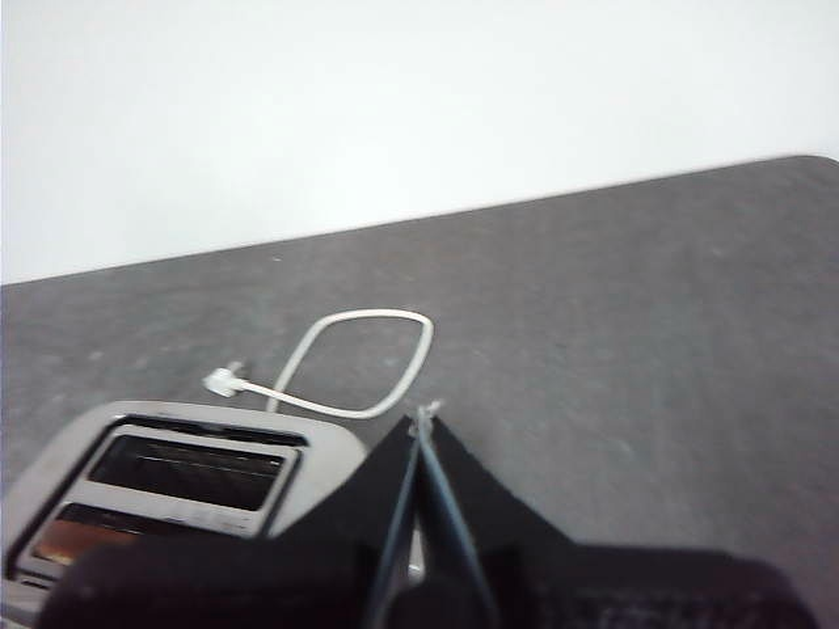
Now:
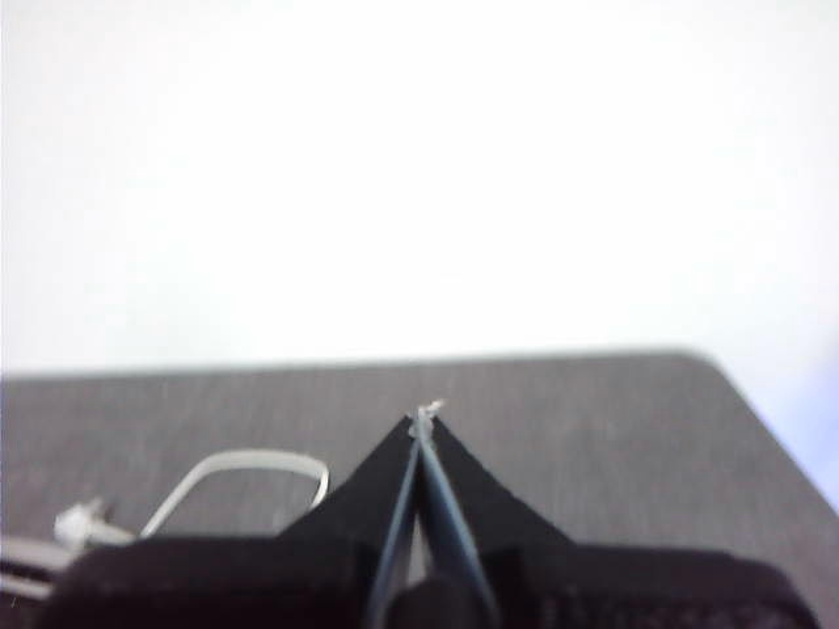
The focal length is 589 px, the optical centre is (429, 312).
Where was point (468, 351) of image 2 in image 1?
[559, 187]
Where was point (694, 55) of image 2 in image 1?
out of view
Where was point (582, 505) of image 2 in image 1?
[684, 328]
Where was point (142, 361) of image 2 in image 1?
[251, 236]
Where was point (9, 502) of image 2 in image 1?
[168, 370]
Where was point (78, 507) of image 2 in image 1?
[219, 372]
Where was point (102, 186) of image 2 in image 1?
[175, 71]
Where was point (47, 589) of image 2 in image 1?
[201, 437]
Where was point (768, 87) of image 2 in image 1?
out of view
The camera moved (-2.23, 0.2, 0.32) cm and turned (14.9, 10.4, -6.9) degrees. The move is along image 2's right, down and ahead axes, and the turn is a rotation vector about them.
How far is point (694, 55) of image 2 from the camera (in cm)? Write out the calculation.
Match in image 1: out of view, so can't triangulate
Estimated depth ≈ 63.5 cm
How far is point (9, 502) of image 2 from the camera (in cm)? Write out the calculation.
Match in image 1: (168, 370)
Lens distortion: small
Without the rotation = (168, 370) rotated by (-14.9, -10.4, 6.9) degrees = (-10, 503)
Parallax in x = -10 - 9 = -19 px
Pixels from centre = -10 - 429 = -439 px
Depth = (focal length · move right - pixels from centre · move ahead) / parallax = (589 · (-2.23) - (-439) · 0.32) / (-19) = (-1313.47 - (-140.48)) / (-19) = -1172.99 / (-19) = 61.7 cm
